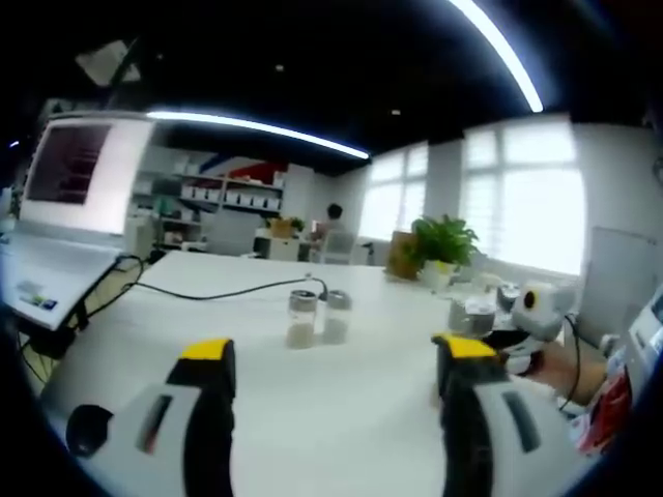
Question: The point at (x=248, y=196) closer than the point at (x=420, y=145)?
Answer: no

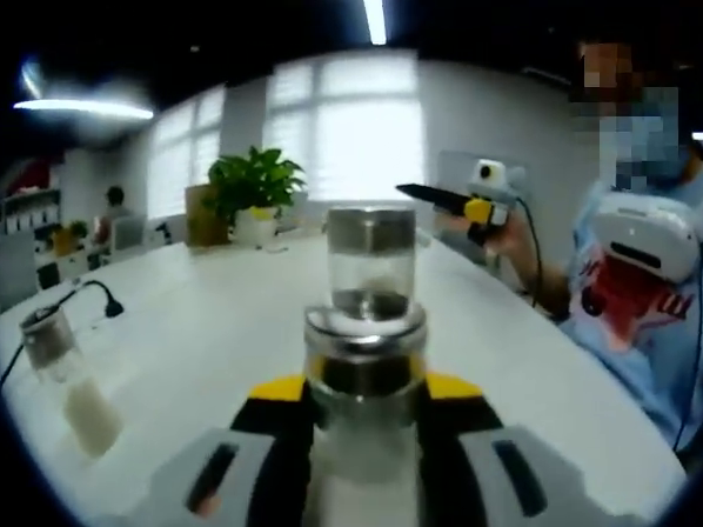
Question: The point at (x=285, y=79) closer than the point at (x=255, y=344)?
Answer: no

